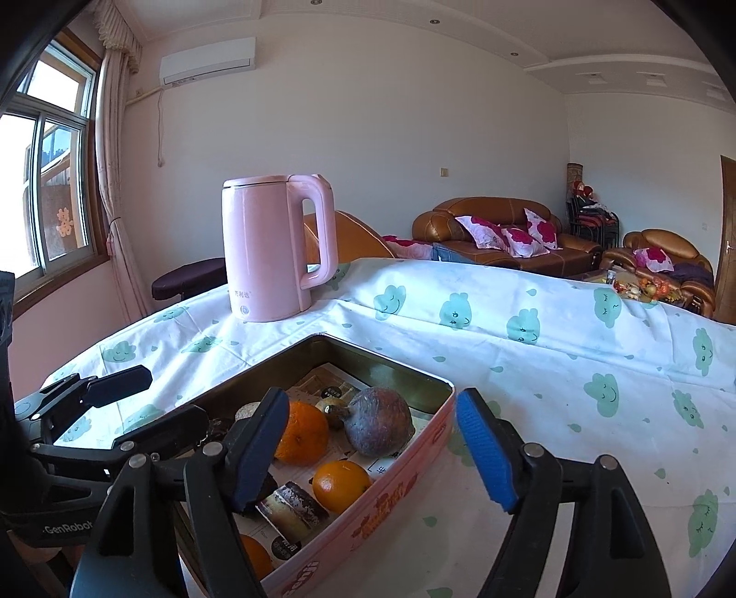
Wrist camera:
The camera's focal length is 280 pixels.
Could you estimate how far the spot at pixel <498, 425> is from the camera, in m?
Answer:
0.086 meters.
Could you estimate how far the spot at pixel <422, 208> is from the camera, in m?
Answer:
Its depth is about 2.483 meters.
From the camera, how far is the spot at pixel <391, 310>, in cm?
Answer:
39.8 centimeters or so.
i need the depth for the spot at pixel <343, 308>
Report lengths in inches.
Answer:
The spot at pixel <343, 308> sits about 16.4 inches away.
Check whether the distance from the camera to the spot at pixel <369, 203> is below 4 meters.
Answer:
Yes.
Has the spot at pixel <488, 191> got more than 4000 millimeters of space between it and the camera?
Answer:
No.
